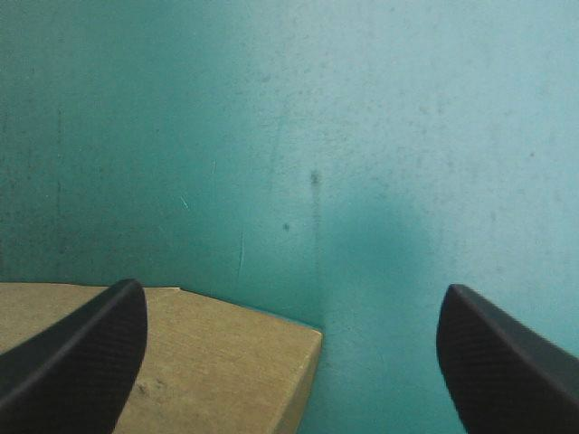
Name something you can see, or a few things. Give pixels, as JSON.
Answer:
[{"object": "box", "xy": [226, 362]}]

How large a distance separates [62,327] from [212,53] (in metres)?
0.256

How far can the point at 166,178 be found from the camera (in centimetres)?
32.1

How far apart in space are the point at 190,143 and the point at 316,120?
91mm

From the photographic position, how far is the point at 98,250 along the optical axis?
0.330 meters

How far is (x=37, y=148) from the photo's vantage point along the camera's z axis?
0.342 metres

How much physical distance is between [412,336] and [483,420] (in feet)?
0.639

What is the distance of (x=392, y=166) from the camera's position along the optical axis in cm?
28.9

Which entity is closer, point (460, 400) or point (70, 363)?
point (70, 363)

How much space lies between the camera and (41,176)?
341mm

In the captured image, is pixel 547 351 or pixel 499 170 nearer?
pixel 547 351

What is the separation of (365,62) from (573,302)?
193 millimetres

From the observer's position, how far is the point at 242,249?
1.011 ft

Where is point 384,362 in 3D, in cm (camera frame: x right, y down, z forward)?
(6.1, 10.7, 28.9)

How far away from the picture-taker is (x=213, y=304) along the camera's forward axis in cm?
30.0

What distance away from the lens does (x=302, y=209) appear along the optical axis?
11.80 inches

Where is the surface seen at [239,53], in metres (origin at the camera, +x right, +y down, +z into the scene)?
(-0.034, -0.099, 0.310)

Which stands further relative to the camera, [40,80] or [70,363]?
[40,80]
